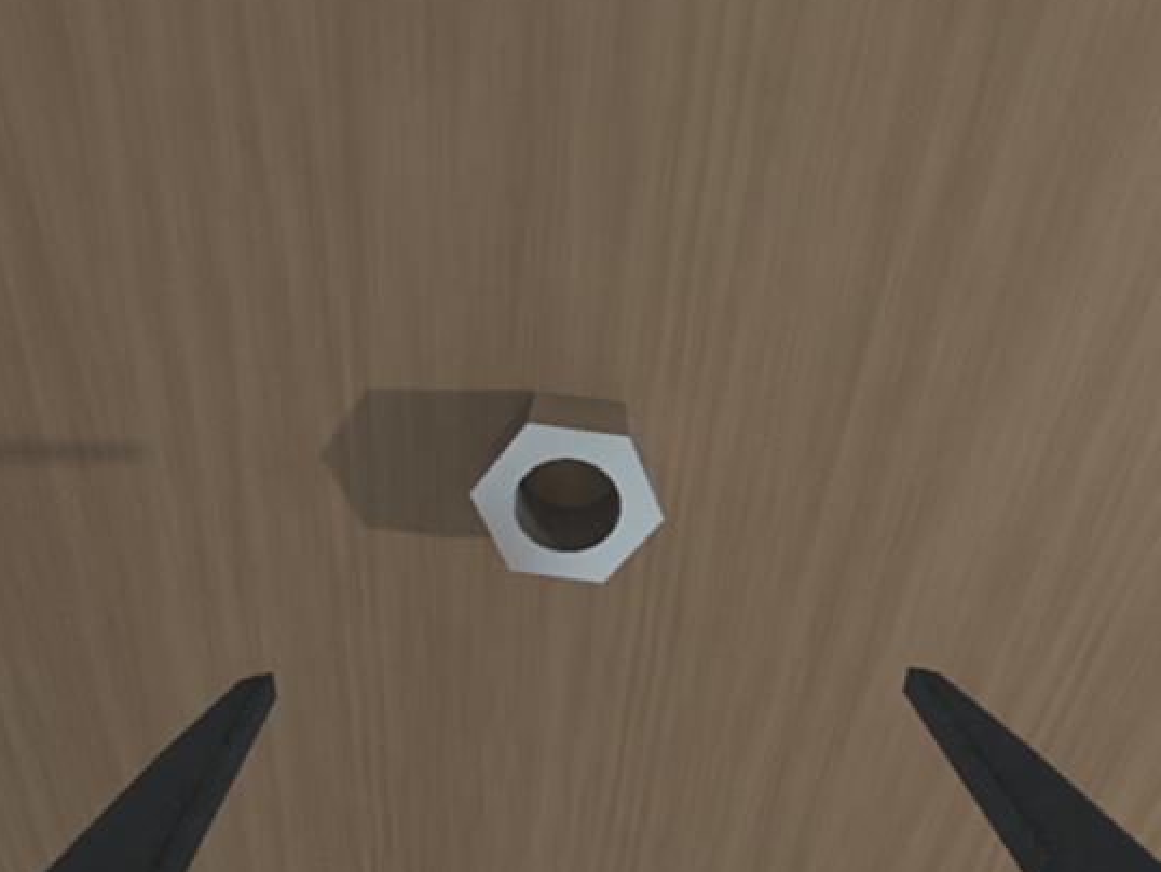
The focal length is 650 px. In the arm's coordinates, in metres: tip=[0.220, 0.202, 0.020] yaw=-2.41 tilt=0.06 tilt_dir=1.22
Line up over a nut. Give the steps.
Nut: at (557, 527)
Where the gripper would land: (594, 443)
Error right in the picture: about -0.010 m
Error up in the picture: about -0.018 m
Picture right, in the arm's axes = (cos(yaw), sin(yaw)) = (cos(-2.41), sin(-2.41)) = (-0.744, -0.668)
Picture up, in the arm's axes = (-sin(yaw), cos(yaw)) = (0.668, -0.744)
Move = error right * picture right + error up * picture up = -0.010 * (-0.744, -0.668) + (-0.018) * (0.668, -0.744) = (-0.005, 0.020) m
Goal = tip + move = (0.220, 0.202) + (-0.005, 0.020) = (0.215, 0.222) m
Length of the move = sqrt((-0.005)^2 + 0.020^2) = 0.021 m
Lined up already (within 0.02 m)? 0.021 >= 0.02, so no
